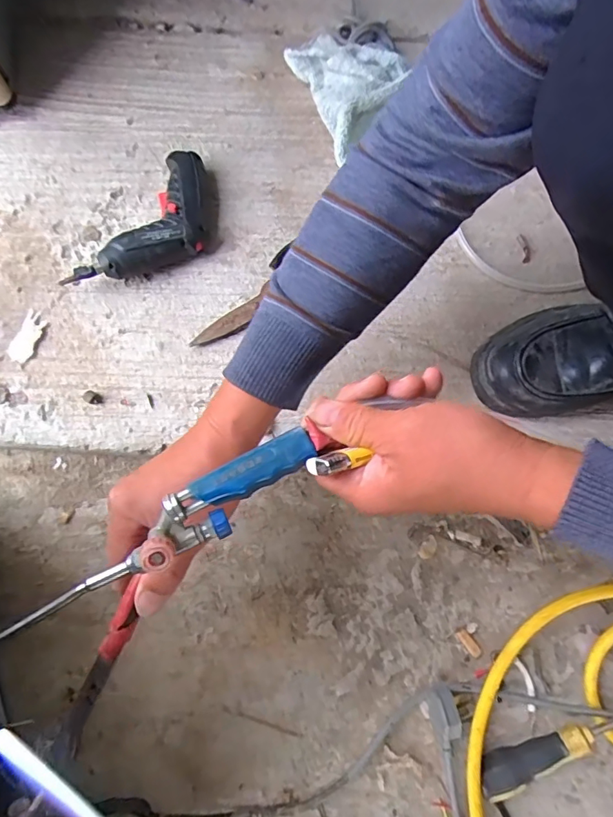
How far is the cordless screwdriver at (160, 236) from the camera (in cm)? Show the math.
Edges: (183, 150), (68, 284)
Actual size across the view ≈ 19.5 cm
Apparent size = √((183 − 68)² + (284 − 150)²) = 177 px
Focal length ≈ 490 px
Depth = focal length × actual size / apparent size = 490 × 19.5 / 177 = 54.0 cm
